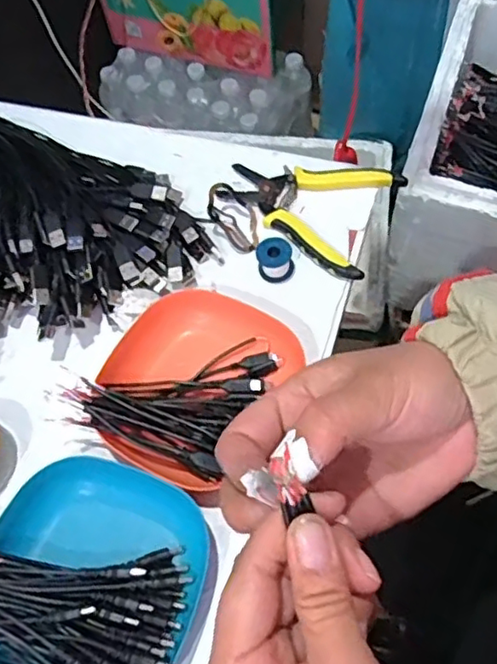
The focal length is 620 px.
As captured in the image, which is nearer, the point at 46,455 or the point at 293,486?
the point at 293,486

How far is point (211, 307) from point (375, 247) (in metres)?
0.447

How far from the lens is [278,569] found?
0.786 ft

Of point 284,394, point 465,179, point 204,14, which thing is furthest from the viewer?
point 204,14

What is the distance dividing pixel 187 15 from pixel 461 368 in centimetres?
93.1

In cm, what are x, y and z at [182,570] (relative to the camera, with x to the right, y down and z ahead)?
(-4.1, 15.0, 42.0)

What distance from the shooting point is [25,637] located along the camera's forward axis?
39.1 cm

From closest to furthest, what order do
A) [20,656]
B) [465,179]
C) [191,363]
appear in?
[20,656] → [191,363] → [465,179]

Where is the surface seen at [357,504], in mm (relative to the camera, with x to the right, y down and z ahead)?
(50, 77, 291)

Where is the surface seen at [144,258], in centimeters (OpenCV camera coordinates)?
(-8.5, -6.2, 51.3)

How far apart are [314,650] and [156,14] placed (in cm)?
104.1

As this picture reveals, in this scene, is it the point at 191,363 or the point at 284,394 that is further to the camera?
the point at 191,363

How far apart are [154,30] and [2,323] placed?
0.729 meters

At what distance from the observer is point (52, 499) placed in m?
0.440

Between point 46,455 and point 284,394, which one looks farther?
point 46,455

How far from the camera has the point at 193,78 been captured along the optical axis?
1.085m

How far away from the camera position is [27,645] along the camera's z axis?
39.0 centimetres

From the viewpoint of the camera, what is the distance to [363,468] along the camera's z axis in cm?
29.4

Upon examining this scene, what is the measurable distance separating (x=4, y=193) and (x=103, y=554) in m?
0.299

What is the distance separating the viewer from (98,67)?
109.4 centimetres

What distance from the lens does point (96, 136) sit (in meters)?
0.619

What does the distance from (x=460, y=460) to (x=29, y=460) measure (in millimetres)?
320

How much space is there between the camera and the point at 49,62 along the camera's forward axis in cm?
91.3
